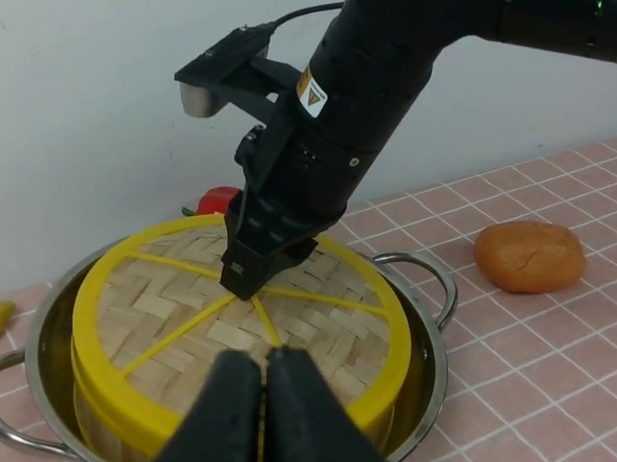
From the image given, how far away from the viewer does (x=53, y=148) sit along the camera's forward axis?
60.0cm

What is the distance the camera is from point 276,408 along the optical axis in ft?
0.323

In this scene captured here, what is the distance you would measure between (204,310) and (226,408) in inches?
15.90

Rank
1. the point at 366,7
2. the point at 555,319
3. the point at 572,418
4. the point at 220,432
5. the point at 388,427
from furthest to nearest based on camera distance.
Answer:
the point at 555,319
the point at 572,418
the point at 388,427
the point at 366,7
the point at 220,432

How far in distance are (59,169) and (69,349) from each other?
167 millimetres

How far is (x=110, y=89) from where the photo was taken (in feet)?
1.964

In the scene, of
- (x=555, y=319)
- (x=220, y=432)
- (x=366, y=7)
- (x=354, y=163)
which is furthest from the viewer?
(x=555, y=319)

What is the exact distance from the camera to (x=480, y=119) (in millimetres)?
852

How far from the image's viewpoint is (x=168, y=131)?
2.126 feet

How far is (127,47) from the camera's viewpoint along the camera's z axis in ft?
1.923

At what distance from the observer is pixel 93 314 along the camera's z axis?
492mm

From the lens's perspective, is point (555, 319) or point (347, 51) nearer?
point (347, 51)

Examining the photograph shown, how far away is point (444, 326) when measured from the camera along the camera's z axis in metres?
0.652

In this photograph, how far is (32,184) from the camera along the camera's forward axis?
607 mm

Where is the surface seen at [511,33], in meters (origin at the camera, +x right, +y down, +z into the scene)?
(0.084, -0.083, 0.342)

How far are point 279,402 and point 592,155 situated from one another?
0.932 metres

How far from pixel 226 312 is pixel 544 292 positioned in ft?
1.106

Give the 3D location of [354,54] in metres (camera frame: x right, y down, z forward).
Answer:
(0.021, -0.082, 0.375)

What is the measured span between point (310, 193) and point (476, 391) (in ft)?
0.821

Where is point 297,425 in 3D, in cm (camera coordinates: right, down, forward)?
(-0.1, 2.2, 9.2)

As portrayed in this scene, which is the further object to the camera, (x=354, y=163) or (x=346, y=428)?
(x=354, y=163)

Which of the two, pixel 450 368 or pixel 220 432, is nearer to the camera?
pixel 220 432

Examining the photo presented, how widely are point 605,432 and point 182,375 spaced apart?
0.311 m
